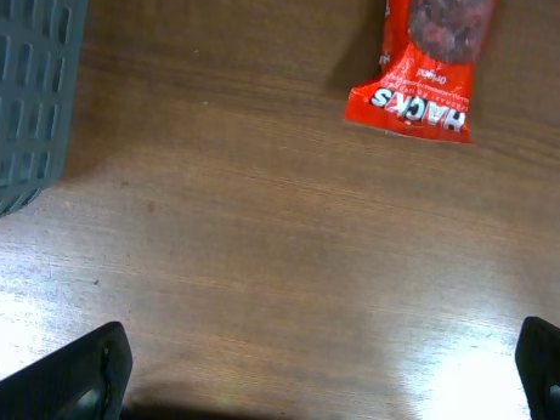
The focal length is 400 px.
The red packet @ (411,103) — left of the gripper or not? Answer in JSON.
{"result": false}
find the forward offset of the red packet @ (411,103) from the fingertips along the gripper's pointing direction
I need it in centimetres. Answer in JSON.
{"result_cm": 27.5}
